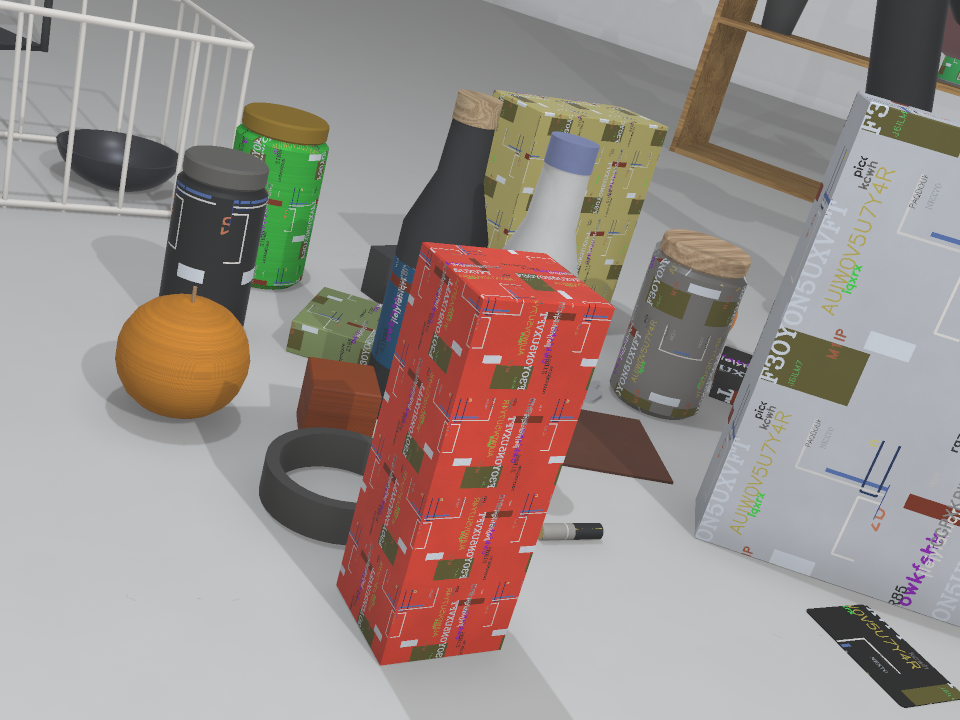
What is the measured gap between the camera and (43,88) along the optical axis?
1313mm

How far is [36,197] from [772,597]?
72.5 cm

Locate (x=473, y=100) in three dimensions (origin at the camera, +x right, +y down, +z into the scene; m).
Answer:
(-0.004, -0.164, 0.671)

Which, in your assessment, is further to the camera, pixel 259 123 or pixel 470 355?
pixel 259 123

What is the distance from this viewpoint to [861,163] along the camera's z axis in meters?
0.61

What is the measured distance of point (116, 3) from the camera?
78.58 inches

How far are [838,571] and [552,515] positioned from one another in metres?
0.19

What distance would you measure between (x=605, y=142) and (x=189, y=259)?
37.1 cm

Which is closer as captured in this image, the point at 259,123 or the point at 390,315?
the point at 390,315

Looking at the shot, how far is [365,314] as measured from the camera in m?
0.85

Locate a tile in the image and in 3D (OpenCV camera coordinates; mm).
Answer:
(614, 448), at (102, 67, 800)

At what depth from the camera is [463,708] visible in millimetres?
503

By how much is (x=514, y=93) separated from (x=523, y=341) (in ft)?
1.61

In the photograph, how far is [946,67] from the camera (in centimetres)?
192.4

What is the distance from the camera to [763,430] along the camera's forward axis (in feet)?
2.21

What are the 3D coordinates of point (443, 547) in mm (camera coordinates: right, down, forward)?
(-17, 88, 496)

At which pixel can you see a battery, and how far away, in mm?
(571, 531), 661 mm

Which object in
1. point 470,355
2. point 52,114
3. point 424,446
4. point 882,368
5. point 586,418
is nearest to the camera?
point 470,355

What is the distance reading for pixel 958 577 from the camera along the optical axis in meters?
0.68
